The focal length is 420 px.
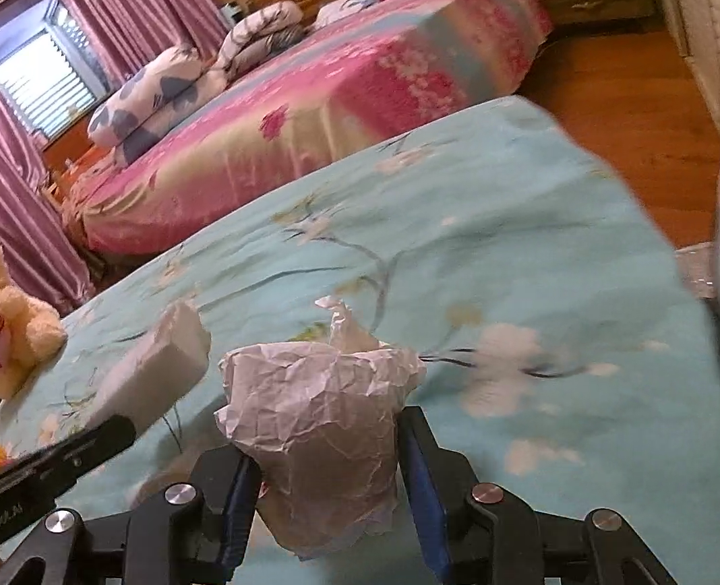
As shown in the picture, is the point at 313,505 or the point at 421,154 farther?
the point at 421,154

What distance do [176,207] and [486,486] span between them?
1.008m

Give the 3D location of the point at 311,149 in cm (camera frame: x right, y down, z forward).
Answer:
(-7.3, -22.5, 62.9)

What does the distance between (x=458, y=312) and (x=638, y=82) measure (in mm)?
1395

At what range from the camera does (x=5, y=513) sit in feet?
0.323

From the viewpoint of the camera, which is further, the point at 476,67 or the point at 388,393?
the point at 476,67

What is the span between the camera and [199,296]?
0.314 metres

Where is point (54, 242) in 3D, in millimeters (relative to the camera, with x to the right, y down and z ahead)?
(-1673, -300, 1851)

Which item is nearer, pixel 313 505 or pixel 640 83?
pixel 313 505

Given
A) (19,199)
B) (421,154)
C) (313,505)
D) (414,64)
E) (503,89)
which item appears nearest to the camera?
(313,505)

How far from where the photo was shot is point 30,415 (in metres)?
0.348

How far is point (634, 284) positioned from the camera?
14.7 centimetres

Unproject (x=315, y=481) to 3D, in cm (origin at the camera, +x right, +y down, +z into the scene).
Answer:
(-1.1, 4.7, 9.6)

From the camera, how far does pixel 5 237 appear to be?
1.655 metres

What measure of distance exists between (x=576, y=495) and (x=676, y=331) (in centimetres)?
7.3

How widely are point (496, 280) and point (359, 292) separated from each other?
0.247 ft

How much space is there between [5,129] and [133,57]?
982mm

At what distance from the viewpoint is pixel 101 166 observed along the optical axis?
1734 mm

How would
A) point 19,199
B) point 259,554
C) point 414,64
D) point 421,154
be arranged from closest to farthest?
point 259,554 < point 421,154 < point 414,64 < point 19,199

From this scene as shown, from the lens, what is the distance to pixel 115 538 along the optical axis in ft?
0.192

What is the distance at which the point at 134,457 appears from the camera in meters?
0.212

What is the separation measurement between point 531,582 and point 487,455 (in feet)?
0.278

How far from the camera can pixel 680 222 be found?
0.645 m
